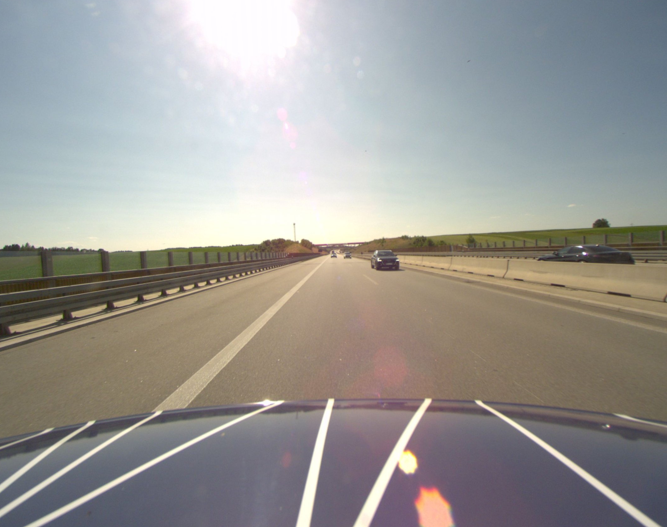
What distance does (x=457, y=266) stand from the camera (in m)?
17.6

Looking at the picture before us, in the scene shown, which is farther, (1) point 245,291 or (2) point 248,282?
(2) point 248,282

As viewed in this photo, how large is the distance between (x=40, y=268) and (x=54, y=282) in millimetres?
480

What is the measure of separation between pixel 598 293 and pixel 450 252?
49402 mm

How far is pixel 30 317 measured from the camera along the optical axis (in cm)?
599

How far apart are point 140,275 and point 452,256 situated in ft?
165

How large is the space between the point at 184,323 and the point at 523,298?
1030 cm

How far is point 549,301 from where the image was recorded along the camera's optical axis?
8.65m

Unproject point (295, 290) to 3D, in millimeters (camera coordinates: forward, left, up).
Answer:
(12750, 1684, -1203)

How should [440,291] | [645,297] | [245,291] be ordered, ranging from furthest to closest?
[245,291] → [440,291] → [645,297]

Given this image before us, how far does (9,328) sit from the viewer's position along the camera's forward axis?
553 cm

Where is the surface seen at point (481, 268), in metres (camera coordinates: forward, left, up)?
(14.70, -7.56, -0.24)

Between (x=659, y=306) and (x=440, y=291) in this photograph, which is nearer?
(x=659, y=306)

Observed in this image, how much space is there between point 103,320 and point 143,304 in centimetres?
231

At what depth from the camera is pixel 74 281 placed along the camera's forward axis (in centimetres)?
837

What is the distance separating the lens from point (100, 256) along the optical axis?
9.69 meters

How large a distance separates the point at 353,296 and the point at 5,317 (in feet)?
29.3

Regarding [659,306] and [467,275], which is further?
[467,275]

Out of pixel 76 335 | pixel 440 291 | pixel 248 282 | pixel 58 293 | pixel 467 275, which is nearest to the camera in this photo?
pixel 76 335

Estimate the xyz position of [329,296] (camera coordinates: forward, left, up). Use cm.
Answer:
(1084, 18, -123)

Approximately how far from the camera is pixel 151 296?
11.7 metres

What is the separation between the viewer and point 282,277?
1955 cm

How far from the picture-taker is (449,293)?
11255mm
